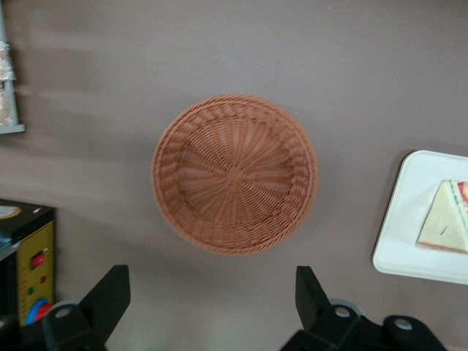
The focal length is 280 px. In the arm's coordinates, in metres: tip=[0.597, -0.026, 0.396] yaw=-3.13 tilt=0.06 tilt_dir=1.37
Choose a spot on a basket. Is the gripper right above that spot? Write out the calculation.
Basket: pixel (234, 175)
Where the gripper would land: (230, 161)
Error right in the image: about 0.007 m
Error up in the image: about -0.027 m
Image right, in the arm's axes = (cos(yaw), sin(yaw)) = (cos(-3.13), sin(-3.13)) = (-1.000, -0.012)
Image up, in the arm's axes = (-sin(yaw), cos(yaw)) = (0.012, -1.000)
Move = error right * image right + error up * image up = 0.007 * (-1.000, -0.012) + (-0.027) * (0.012, -1.000) = (-0.007, 0.027) m
Target = tip + move = (0.597, -0.026) + (-0.007, 0.027) = (0.590, 0.001) m
Distance to move = sqrt((-0.007)^2 + 0.027^2) = 0.028 m
Lined up (within 0.02 m)? 0.028 >= 0.02, so no
